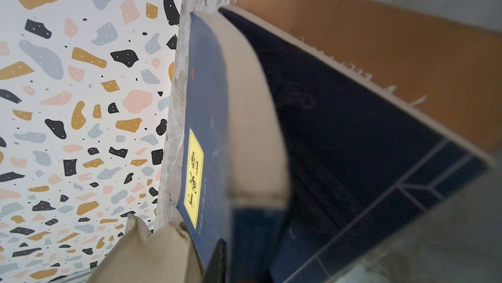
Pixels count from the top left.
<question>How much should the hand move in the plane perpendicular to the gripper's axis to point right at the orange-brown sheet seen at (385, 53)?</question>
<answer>Right: 52 mm, up: 81 mm</answer>
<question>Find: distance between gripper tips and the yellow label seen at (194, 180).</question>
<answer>Approximately 67 mm</answer>
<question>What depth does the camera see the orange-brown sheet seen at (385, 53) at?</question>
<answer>Approximately 69 mm</answer>
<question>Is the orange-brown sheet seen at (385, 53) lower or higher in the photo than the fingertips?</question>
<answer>Higher</answer>
